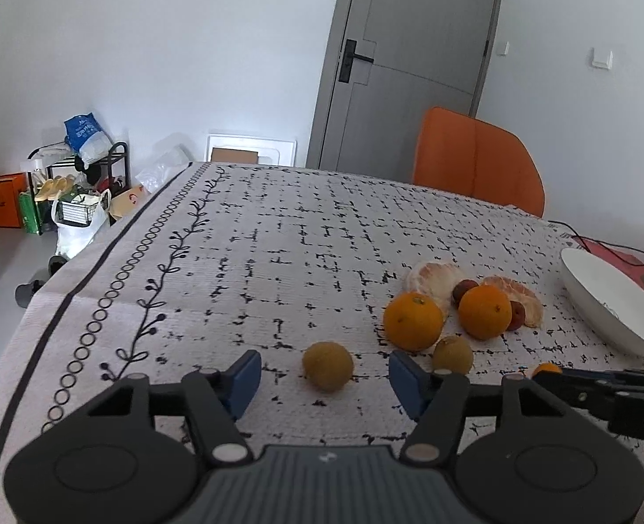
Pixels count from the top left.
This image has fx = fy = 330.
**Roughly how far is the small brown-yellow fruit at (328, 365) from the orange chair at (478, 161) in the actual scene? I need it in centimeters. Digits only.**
85.4

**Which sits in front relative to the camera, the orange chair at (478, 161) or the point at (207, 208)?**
point at (207, 208)

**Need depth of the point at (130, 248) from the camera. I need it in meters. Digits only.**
0.245

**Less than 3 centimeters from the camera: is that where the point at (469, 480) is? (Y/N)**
N

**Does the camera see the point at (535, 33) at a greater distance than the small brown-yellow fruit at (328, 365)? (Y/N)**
Y

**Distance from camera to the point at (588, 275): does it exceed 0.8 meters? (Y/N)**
N

